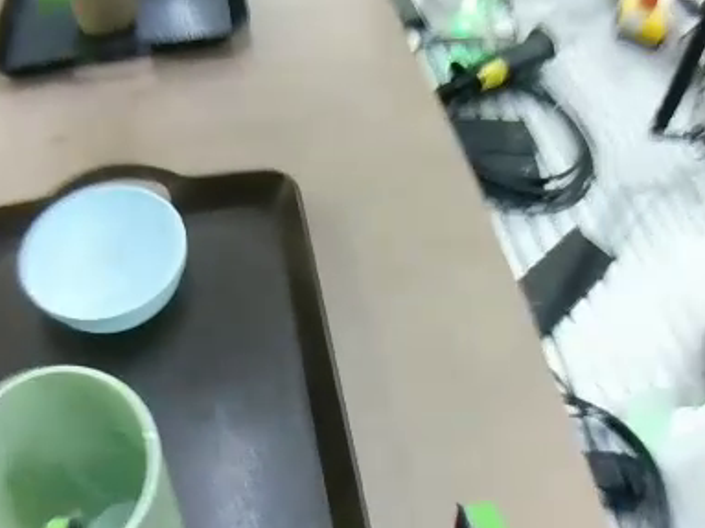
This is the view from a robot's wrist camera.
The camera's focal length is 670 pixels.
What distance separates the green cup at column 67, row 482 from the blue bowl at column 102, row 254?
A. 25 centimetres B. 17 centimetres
B
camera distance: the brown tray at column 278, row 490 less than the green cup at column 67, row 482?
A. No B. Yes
A
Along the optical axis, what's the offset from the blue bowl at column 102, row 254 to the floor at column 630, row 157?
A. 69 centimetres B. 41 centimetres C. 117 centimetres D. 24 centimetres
B
